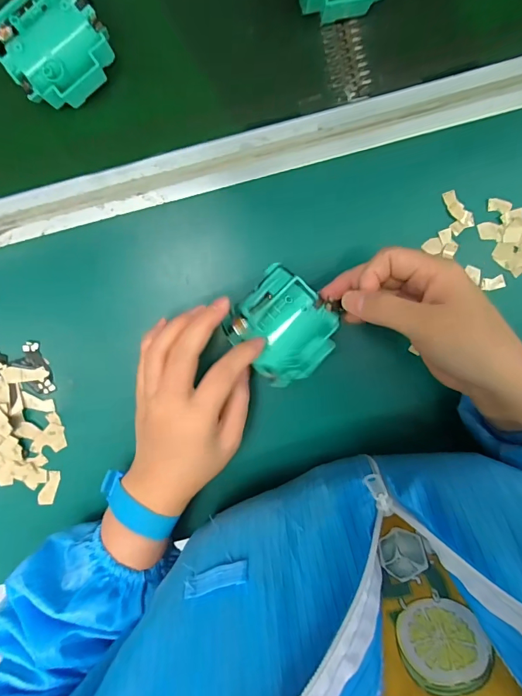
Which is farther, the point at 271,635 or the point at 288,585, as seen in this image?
the point at 288,585

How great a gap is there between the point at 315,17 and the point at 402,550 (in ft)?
1.243

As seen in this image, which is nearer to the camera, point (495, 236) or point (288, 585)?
point (288, 585)

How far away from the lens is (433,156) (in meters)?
0.325

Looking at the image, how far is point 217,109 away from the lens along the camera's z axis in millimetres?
337

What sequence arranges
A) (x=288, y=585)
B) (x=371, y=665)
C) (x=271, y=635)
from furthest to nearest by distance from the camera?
1. (x=288, y=585)
2. (x=271, y=635)
3. (x=371, y=665)

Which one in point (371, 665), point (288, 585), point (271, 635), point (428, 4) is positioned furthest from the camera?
point (428, 4)

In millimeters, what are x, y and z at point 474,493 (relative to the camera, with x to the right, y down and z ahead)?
(126, 86, 234)

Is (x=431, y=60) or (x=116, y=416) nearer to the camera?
(x=431, y=60)

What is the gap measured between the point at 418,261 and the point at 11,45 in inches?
12.70

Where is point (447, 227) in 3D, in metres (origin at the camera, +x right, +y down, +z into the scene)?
(0.157, -0.102, 0.333)

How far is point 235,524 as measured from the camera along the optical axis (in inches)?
10.48

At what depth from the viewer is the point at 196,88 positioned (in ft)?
1.090

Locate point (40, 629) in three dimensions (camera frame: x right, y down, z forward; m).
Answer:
(-0.157, 0.200, 0.281)

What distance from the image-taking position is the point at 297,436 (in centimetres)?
39.7

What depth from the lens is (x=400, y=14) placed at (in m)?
0.305

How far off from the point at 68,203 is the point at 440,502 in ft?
1.145

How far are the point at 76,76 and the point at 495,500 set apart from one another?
0.396 meters

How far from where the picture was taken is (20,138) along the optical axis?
13.66 inches

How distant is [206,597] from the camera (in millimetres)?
229

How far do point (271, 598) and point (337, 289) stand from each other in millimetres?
210

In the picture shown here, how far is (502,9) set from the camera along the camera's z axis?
1.014 feet

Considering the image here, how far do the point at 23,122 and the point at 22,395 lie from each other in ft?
0.777
